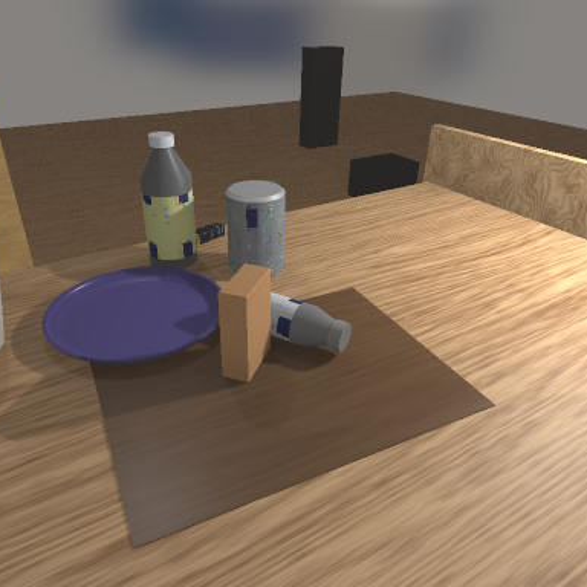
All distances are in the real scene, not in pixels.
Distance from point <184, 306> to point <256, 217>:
13.5 centimeters
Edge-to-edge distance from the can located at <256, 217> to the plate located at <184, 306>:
4.3 centimeters
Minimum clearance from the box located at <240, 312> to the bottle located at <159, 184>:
19.2 centimeters
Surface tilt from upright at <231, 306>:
0 degrees
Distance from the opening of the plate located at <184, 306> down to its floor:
1.1 centimeters
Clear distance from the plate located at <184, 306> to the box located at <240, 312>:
3.3 centimeters
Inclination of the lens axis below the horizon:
30 degrees
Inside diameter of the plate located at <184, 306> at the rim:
18.8 centimeters
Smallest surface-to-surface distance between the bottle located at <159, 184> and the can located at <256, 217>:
4.8 centimeters
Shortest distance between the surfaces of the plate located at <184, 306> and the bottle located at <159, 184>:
2.0 centimeters
